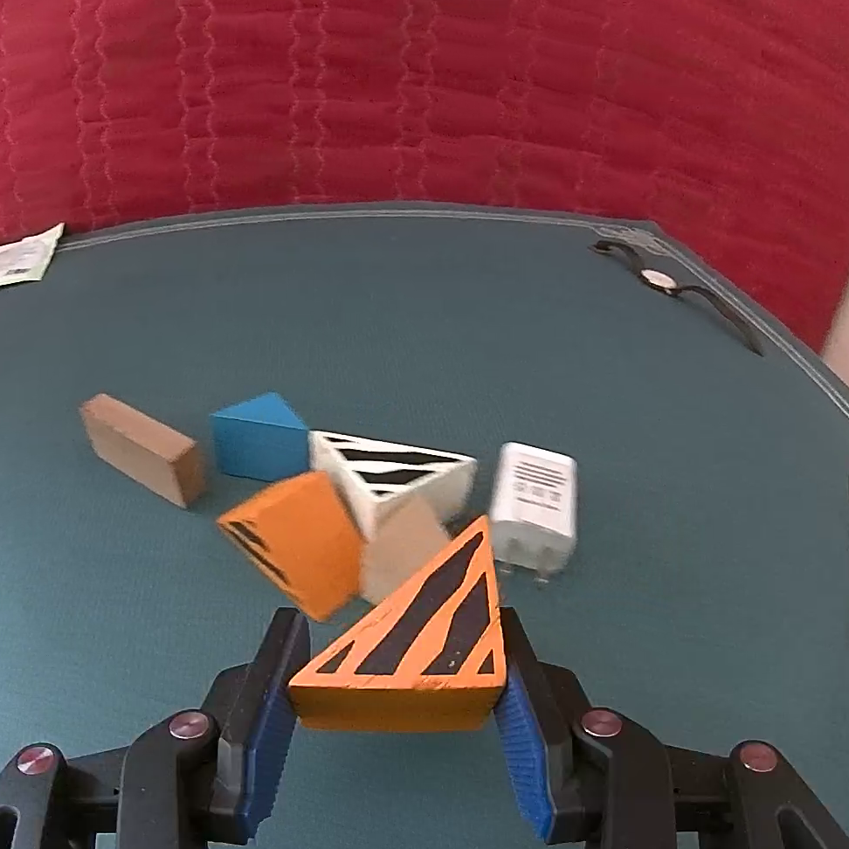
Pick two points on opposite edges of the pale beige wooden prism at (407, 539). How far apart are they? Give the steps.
Real span ≈ 3.2 cm
Endpoints: (361, 579), (435, 516)
Apparent span = sqrt((435 - 361)^2 + (579 - 516)^2) = 97 px
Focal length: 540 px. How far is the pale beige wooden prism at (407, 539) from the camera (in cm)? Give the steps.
Distance from the camera = focal length * real span / apparent span = 540 * 3.2 / 97 = 17.8 cm
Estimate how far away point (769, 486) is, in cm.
23.5
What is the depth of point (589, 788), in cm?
6.9
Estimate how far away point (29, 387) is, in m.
0.25
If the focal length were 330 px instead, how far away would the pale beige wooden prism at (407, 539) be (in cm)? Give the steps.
Distance from the camera = focal length * real span / apparent span = 330 * 3.2 / 97 = 10.9 cm
